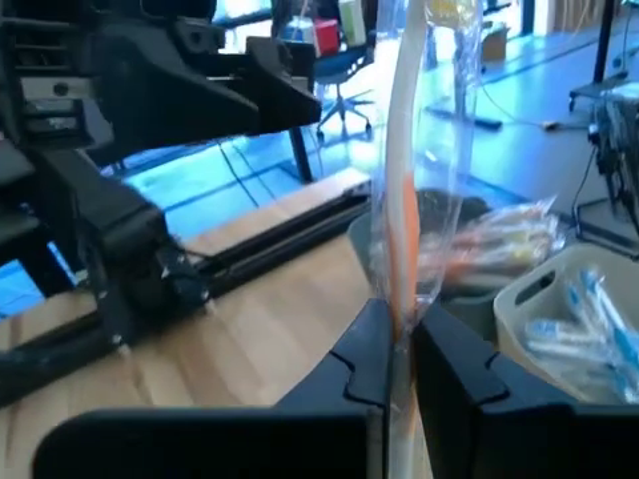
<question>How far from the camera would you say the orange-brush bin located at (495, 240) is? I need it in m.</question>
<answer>~0.424 meters</answer>
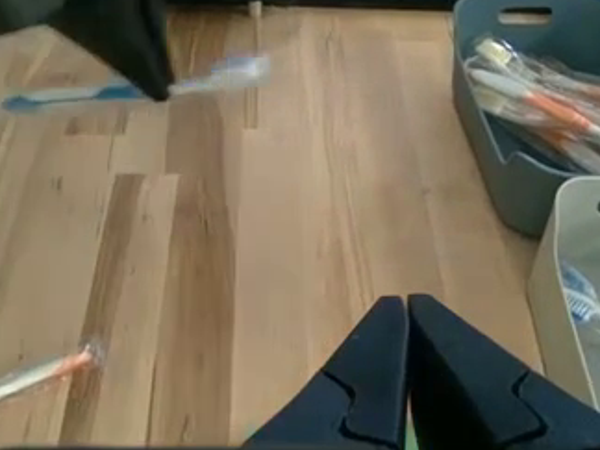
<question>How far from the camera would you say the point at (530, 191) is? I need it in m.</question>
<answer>~0.372 meters</answer>
